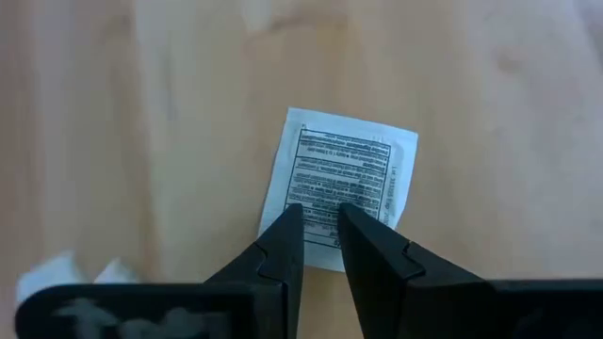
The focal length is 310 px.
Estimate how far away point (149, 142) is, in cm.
11.5
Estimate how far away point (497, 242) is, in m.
0.10
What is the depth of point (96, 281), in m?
0.11
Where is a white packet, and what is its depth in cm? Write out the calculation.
Location: (344, 161)
Edges: (320, 266), (354, 119)
Size in pixels = √((354 − 320)² + (266 − 119)²) = 151 px
Physical size ≈ 5.4 cm
Depth = focal length × physical size / size in pixels = 310 × 5.4 / 151 = 11.1 cm
